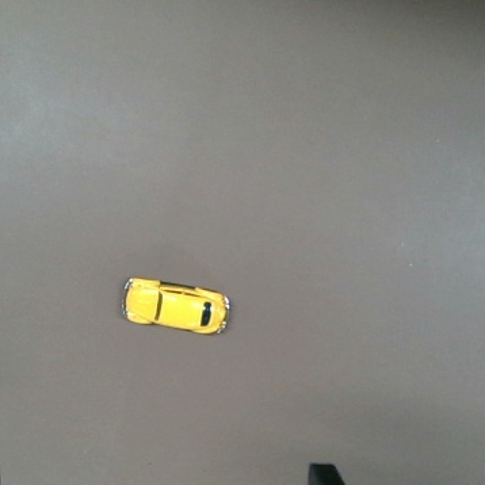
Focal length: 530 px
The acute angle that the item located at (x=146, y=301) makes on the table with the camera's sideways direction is 8 degrees.
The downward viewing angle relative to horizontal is 87 degrees.
